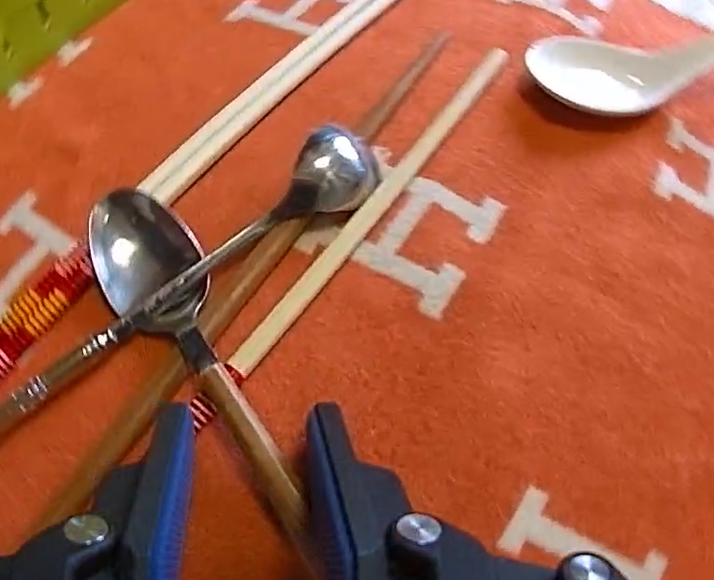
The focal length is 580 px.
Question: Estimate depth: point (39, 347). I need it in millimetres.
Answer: 140

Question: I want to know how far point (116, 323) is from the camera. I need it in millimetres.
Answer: 140

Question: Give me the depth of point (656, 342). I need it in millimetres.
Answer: 147

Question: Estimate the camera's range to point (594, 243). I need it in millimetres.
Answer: 162

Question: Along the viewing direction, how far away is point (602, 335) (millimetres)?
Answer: 148

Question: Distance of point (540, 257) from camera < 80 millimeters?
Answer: nope

